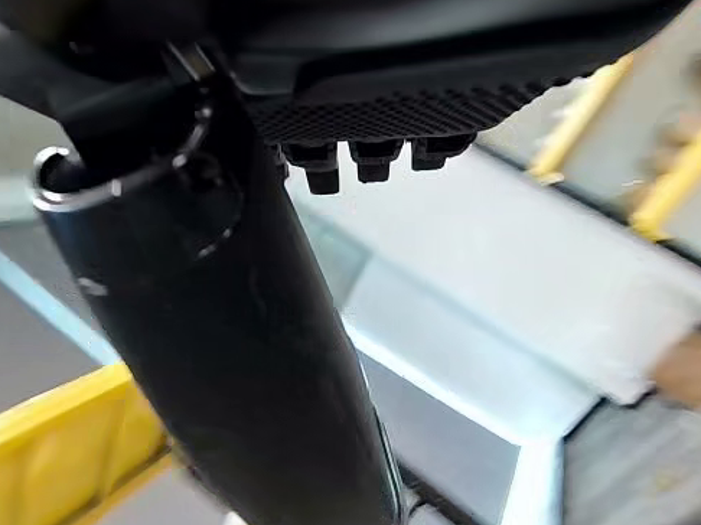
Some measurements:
[INFO] camera range to the spot at (130, 326): 2.3 inches
[INFO] distance camera to the spot at (264, 305): 2.4 inches
[INFO] range to the spot at (335, 517): 3.3 inches
[INFO] est. distance the spot at (354, 78) to the spot at (244, 342): 1.5 inches
[INFO] Euclidean distance the spot at (264, 305) to the spot at (335, 517): 2.0 inches
